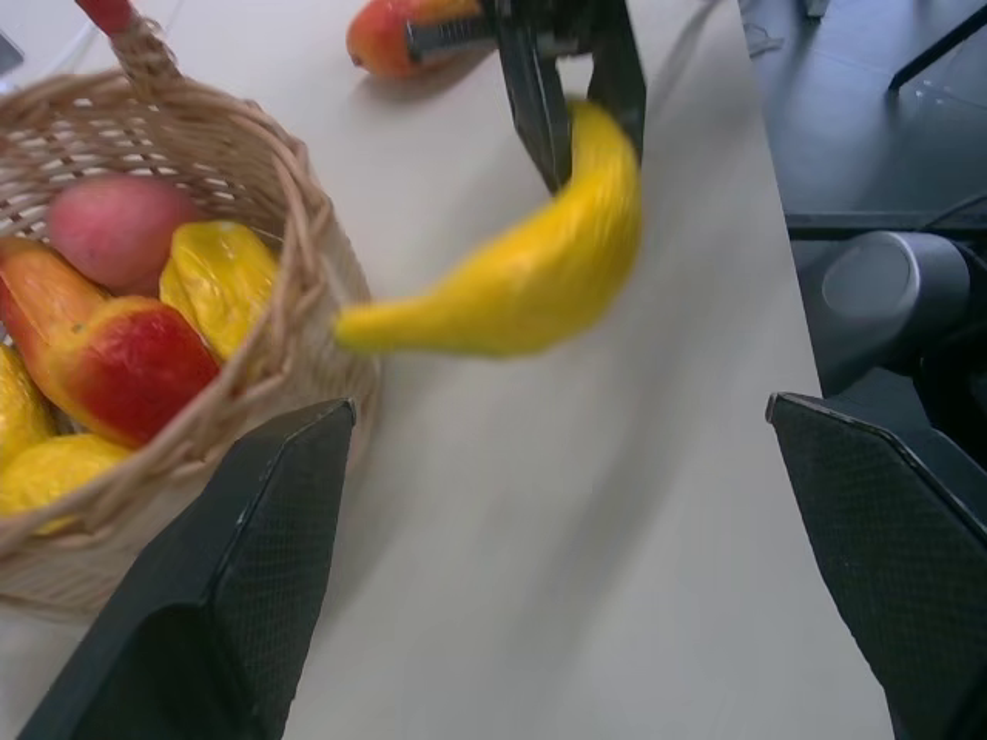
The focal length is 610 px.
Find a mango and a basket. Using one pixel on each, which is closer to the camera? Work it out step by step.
Mango: pixel (121, 363), depth ≈ 21.5 cm
Basket: pixel (139, 119), depth ≈ 25.3 cm
Depths: 21.5 < 25.3
Closer: mango
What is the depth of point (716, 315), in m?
0.273
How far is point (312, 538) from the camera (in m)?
0.080
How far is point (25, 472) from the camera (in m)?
0.211
